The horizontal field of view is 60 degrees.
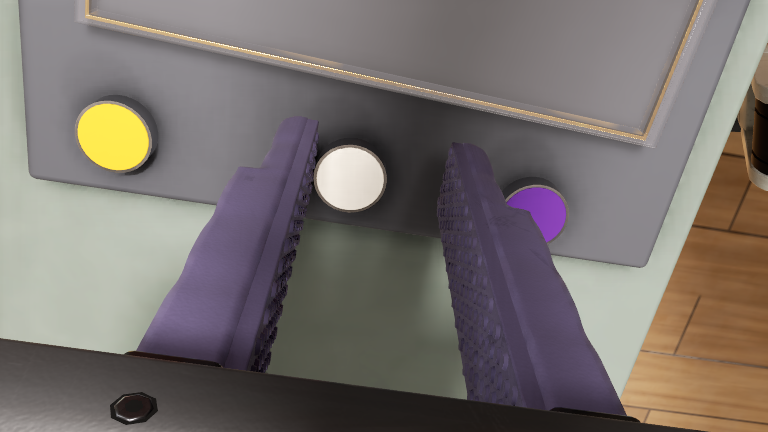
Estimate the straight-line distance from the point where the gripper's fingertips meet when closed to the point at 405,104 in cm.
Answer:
3.6

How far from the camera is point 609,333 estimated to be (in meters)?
0.294

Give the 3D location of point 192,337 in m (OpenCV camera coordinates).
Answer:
(-0.028, 0.018, 0.098)

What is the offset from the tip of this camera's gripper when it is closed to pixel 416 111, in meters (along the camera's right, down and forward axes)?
(0.013, -0.021, 0.027)

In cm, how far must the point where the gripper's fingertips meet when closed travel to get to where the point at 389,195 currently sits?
4.1

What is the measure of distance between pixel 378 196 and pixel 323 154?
0.025 meters

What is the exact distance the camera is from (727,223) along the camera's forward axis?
3.906 feet

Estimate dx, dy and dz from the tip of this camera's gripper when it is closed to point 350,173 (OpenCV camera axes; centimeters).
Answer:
(-1.0, 0.1, 2.7)

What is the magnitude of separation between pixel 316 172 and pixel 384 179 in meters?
0.024

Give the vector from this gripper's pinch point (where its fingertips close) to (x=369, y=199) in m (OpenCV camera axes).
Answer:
(-0.004, 0.010, 0.031)

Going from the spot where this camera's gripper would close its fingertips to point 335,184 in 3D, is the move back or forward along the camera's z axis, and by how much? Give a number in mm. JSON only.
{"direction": "forward", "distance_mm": 29}

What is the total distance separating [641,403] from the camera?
1.367 meters

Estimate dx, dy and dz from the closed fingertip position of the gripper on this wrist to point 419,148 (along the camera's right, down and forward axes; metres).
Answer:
(0.014, -0.009, 0.033)

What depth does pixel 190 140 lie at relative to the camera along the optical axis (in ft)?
0.780

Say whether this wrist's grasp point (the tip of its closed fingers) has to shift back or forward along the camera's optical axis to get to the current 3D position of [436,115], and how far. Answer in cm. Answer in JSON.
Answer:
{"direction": "forward", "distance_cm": 2.7}

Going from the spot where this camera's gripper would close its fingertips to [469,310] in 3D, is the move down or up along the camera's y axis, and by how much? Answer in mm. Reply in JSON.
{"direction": "down", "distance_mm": 36}

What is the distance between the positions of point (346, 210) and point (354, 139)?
0.026 m

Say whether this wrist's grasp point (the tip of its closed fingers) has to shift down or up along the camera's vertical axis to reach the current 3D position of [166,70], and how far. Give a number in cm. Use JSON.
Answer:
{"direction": "up", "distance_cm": 3.4}

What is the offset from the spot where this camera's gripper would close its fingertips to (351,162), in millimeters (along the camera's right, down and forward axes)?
(-10, -3, 25)

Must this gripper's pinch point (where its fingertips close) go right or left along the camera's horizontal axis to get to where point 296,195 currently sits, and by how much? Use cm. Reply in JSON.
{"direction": "left", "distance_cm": 1.9}
